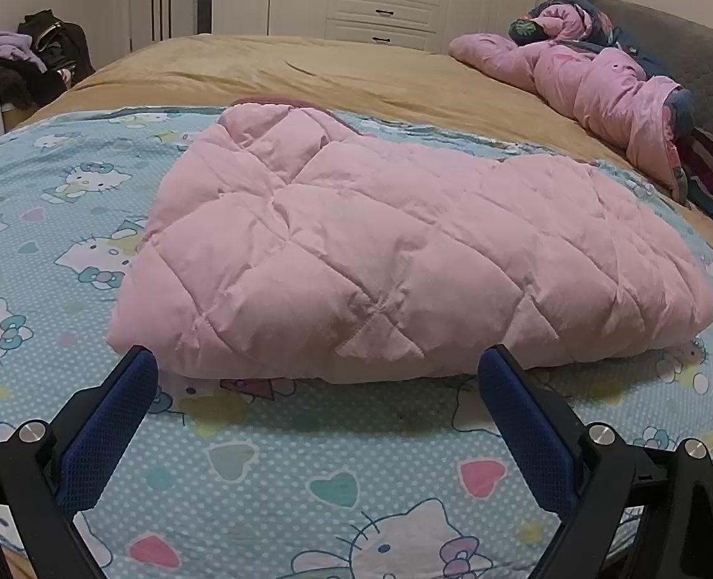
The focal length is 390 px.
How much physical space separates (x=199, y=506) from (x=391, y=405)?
0.144 meters

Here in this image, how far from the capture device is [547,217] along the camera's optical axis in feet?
0.969

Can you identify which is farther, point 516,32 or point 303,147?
point 516,32

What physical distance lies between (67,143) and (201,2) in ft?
8.210

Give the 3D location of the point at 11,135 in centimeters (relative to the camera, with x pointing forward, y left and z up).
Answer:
(47.2, 63.2, 26.5)

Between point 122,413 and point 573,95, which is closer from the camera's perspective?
point 122,413

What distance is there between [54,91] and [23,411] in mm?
1735

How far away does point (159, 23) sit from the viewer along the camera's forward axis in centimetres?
229.7

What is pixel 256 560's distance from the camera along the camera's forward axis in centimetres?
18.0

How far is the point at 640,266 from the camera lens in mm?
285

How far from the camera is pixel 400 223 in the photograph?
0.256 meters

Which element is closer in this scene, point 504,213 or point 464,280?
point 464,280

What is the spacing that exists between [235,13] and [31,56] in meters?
1.491

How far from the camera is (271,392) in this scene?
260mm

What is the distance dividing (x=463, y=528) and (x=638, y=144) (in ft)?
3.343

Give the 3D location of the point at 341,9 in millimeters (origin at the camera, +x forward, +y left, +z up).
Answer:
(2168, 55, 1870)

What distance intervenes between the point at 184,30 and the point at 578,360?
126.01 inches

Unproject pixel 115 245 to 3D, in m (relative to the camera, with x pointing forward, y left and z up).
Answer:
(0.339, 0.239, 0.039)

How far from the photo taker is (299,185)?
1.020 ft

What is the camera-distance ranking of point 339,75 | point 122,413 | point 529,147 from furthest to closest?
1. point 339,75
2. point 529,147
3. point 122,413

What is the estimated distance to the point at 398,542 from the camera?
0.200 meters

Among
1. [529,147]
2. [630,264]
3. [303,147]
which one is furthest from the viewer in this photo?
[529,147]

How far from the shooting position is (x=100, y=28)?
82.50 inches
